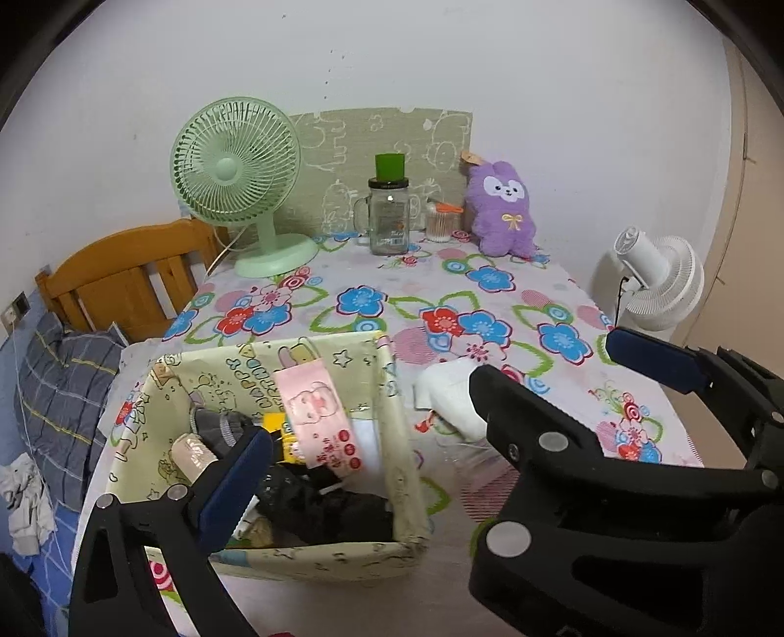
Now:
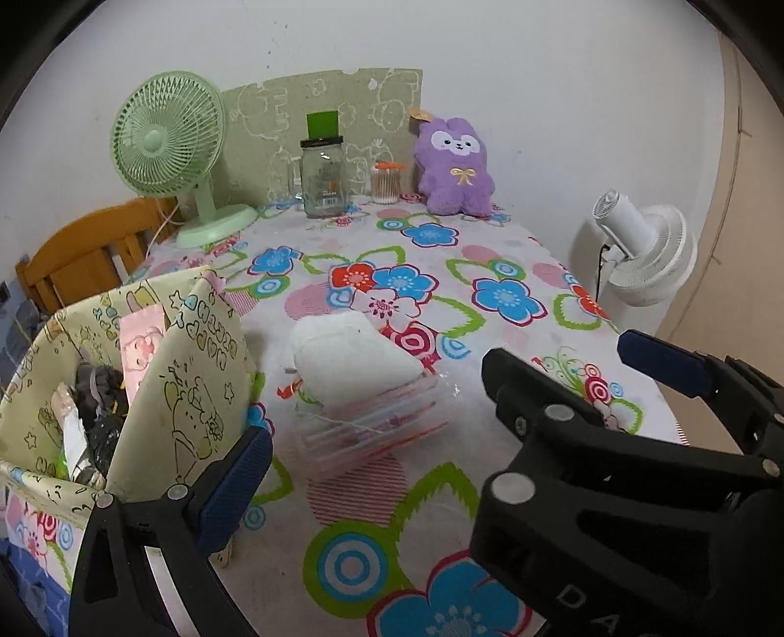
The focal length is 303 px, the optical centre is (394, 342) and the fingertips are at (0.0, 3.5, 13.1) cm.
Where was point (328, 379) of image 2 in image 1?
[471, 416]
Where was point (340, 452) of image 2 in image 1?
[489, 469]
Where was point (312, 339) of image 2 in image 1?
[452, 385]
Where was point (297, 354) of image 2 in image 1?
[438, 397]
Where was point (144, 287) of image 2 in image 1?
[303, 344]
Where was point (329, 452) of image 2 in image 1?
[480, 470]
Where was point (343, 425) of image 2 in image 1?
[488, 449]
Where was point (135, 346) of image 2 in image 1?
[302, 400]
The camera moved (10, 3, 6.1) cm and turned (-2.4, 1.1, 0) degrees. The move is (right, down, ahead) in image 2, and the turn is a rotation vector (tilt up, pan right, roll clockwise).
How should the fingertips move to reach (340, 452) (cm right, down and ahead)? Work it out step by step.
In image 1: (489, 469)
Lens distortion: too large to triangulate
Depth: about 16.7 cm
Right of the camera: about -3.2 cm
Down from the camera: about 6.4 cm
Offset = (right, down, depth) - fingertips = (-3.2, 6.4, 16.7) - (0.0, 3.5, 13.1) = (-3.2, 2.9, 3.6) cm
Is that point where the fingertips would close? no
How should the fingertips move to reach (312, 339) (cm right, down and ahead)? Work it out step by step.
In image 1: (452, 385)
Lens distortion: small
Corrected for the turn = (452, 385) rotated by (2.4, -1.1, 0) degrees = (446, 372)
Disparity in x = 446 - 312 = 134 px
Pixels from centre = 446 - 394 = 52 px
Depth = (focal length * move right - pixels from centre * move ahead) / disparity = (303 * 10 - 52 * 6.1) / 134 = (3030 - 317.2) / 134 = 2712.8 / 134 = 20.2 cm
Right of the camera = (x - centre x) * depth / focal length = (312 - 394) * 20.2 / 303 = -5.5 cm
Down from the camera = (y - centre y) * depth / focal length = (339 - 342) * 20.2 / 303 = -0.2 cm
Offset = (right, down, depth) - fingertips = (-5.5, -0.2, 20.2) - (0.0, 3.5, 13.1) = (-5.5, -3.7, 7.1) cm
Is that point where the fingertips would close? no
